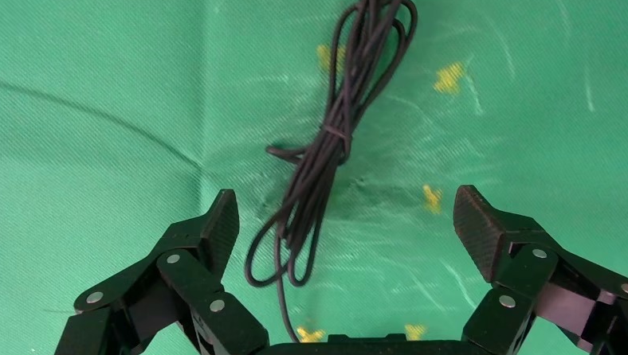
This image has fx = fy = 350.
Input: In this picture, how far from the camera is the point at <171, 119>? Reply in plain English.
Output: The camera is separated from the point at <171, 119> by 5.9 inches.
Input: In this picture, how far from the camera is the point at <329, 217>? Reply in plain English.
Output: The camera is separated from the point at <329, 217> by 6.4 inches.
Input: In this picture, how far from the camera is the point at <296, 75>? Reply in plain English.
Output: The camera is separated from the point at <296, 75> by 5.8 inches.
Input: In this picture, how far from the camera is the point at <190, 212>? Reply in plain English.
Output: The camera is separated from the point at <190, 212> by 6.3 inches.
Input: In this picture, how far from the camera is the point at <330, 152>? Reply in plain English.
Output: The camera is separated from the point at <330, 152> by 5.9 inches.
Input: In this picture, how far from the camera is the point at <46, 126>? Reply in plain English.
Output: The camera is separated from the point at <46, 126> by 5.8 inches.
